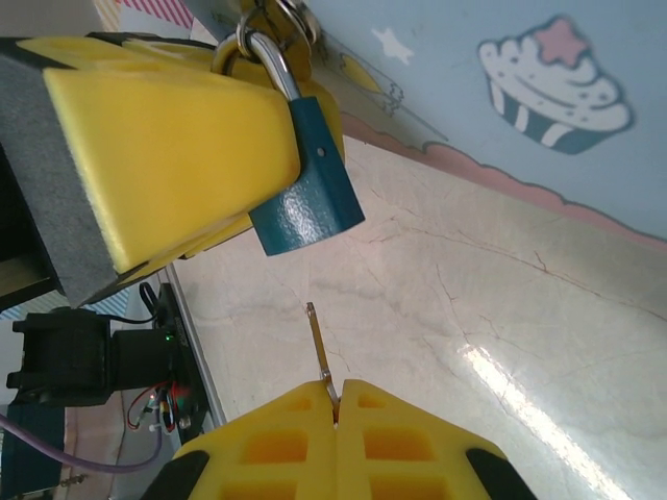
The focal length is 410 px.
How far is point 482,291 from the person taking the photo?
5.98 inches

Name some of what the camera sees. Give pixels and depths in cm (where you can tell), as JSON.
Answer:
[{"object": "tin", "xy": [500, 63]}, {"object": "key", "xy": [321, 349]}, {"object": "padlock", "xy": [310, 193], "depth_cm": 7.4}]

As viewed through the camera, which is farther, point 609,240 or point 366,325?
point 366,325

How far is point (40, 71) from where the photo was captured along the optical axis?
64 millimetres

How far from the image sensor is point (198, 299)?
41.8 cm

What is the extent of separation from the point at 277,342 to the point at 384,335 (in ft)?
0.346

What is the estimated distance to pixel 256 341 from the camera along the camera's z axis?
0.993 feet

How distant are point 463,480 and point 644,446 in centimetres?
8.7

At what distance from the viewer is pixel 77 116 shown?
6.3 centimetres

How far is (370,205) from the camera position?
207mm

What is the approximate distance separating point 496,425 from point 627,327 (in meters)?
0.056

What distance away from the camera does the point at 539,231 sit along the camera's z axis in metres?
0.136

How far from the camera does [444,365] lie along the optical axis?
0.164 meters

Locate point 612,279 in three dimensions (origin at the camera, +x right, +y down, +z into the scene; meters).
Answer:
(0.082, 0.008, 0.117)

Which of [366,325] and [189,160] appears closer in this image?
[189,160]

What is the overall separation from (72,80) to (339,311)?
0.580 feet

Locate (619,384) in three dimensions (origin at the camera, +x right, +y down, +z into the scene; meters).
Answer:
(0.082, 0.038, 0.114)

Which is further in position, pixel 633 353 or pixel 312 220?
pixel 633 353
